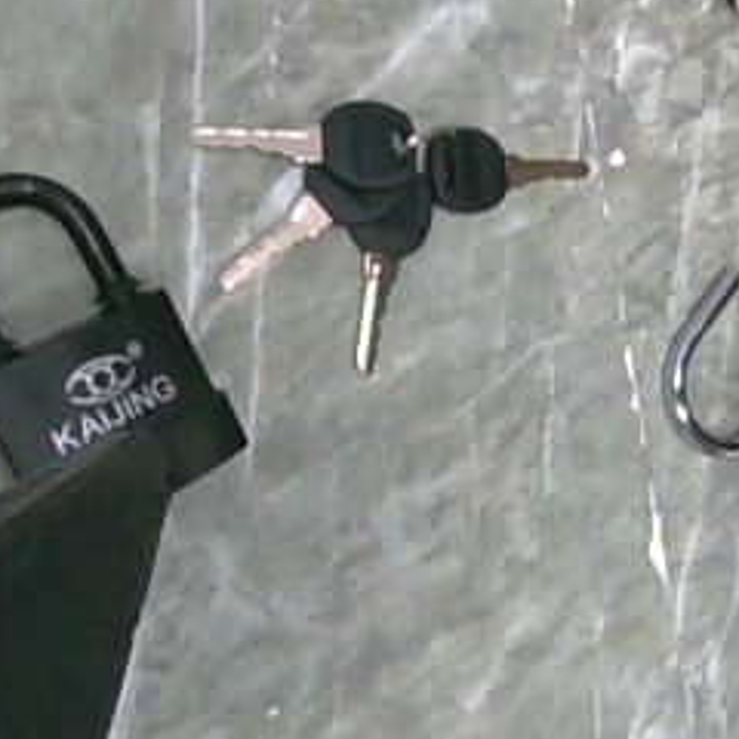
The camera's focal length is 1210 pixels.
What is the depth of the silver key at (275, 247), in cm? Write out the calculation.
Physical span: about 3.6 cm
Endpoints: (229, 290), (323, 205)
Span in pixels = sqrt((323 - 229)^2 + (290 - 205)^2) = 127 px
Depth = focal length * physical span / span in pixels = 1210 * 3.6 / 127 = 34.3 cm
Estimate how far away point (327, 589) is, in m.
0.358
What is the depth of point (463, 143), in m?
0.372
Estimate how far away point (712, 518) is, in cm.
44.7
